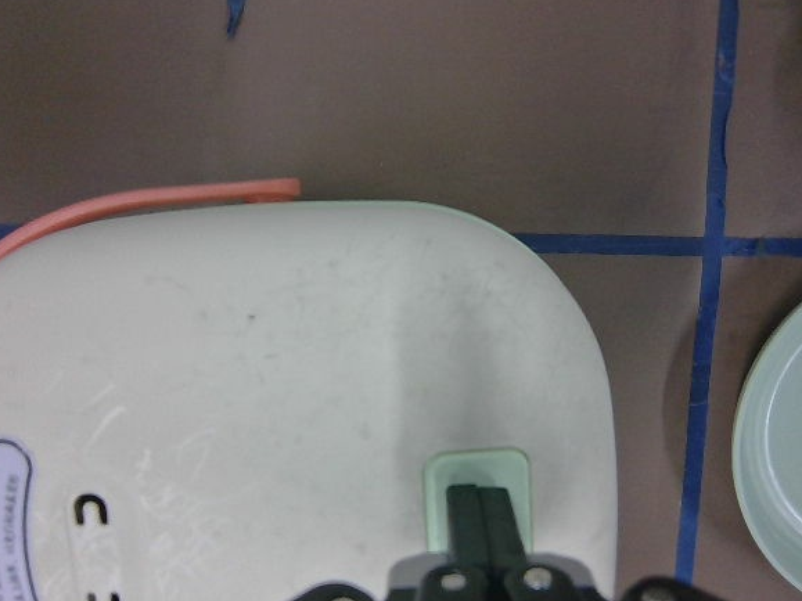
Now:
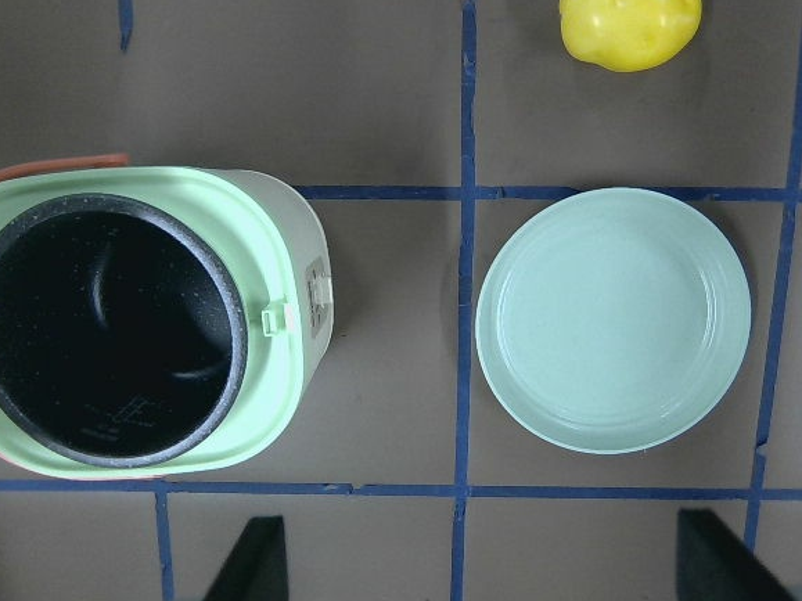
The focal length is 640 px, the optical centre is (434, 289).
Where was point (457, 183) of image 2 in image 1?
[699, 232]
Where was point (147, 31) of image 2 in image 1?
[266, 7]
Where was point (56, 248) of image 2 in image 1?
hidden
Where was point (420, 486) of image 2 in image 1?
out of view
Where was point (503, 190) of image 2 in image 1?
[763, 243]
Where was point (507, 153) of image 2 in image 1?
[772, 190]
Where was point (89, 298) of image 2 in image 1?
hidden
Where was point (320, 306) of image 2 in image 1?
hidden
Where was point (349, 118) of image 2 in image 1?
[551, 138]
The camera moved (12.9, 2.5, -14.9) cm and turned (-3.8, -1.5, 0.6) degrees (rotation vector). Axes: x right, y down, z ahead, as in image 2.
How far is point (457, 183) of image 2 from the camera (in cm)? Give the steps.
Match in image 1: (699, 232)
Lens distortion: small
Without the rotation = (699, 232) rotated by (3.8, 1.5, -0.6) degrees = (720, 185)
Disparity in x = 720 − 457 = 263 px
Pixels from centre = 720 − 434 = 286 px
Depth = (focal length × move right − pixels from centre × move ahead) / disparity = (640 × 12.9 − 286 × (-14.9)) / 263 = (8256 − (-4261.4)) / 263 = 12517.4 / 263 = 47.6 cm
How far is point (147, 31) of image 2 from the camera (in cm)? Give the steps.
Match in image 1: (266, 7)
Lens distortion: small
Without the rotation = (266, 7) rotated by (3.8, 1.5, -0.6) degrees = (275, -41)
Disparity in x = 275 − 147 = 128 px
Pixels from centre = 275 − 434 = -159 px
Depth = (focal length × move right − pixels from centre × move ahead) / disparity = (640 × 12.9 − (-159) × (-14.9)) / 128 = (8256 − 2369.1) / 128 = 5886.9 / 128 = 46.0 cm
